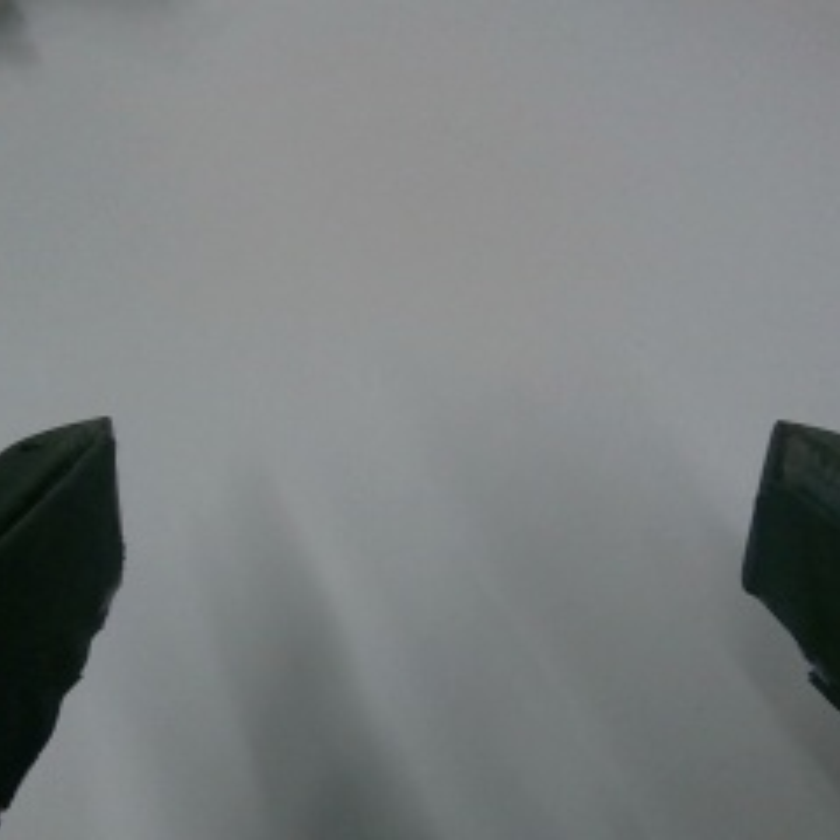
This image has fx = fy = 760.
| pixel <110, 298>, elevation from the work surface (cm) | 0.0 |
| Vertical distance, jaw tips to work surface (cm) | 4.7 |
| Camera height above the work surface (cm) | 14.0 |
